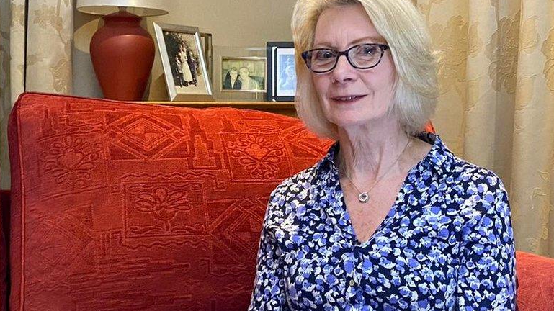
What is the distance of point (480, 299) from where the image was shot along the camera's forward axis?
1.22 metres

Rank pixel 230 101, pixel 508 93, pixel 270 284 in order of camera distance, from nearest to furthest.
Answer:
pixel 270 284 → pixel 508 93 → pixel 230 101

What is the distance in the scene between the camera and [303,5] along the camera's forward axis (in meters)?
1.51

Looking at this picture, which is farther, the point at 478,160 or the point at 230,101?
the point at 230,101

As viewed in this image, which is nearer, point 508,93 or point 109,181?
point 109,181

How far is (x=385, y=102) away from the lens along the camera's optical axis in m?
1.40

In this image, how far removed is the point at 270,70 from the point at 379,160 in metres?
1.44

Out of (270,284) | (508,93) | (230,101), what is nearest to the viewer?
(270,284)

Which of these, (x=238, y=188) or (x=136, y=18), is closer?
(x=238, y=188)

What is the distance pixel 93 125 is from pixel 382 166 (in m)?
0.58

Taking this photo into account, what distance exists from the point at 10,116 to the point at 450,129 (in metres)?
1.53

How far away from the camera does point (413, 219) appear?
1.31 meters

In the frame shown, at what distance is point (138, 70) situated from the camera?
8.72 feet

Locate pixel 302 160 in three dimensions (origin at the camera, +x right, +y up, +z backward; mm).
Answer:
(56, -12, -1671)

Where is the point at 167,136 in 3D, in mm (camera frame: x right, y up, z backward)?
(-223, 39, -1578)

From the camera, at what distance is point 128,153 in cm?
153

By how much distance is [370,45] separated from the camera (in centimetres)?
139

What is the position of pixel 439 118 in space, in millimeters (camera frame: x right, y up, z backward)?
(551, 126, -2602)

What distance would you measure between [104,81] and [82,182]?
124cm

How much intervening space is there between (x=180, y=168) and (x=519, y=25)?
128cm

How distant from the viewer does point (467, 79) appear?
7.81 ft

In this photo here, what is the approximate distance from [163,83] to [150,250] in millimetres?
1614

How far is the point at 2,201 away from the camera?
1.58 m
